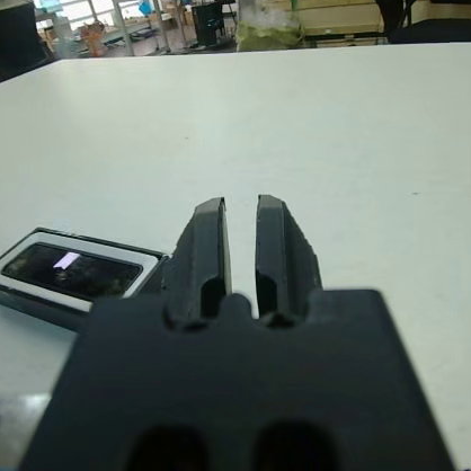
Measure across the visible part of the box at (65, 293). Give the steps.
Actual size ≈ 5.6 cm
Edges: (58, 325), (78, 236)
Apparent size = √((78 - 58)² + (325 - 236)²) = 91 px
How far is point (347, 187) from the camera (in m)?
0.253
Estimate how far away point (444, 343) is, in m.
0.150
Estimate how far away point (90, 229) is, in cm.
25.4
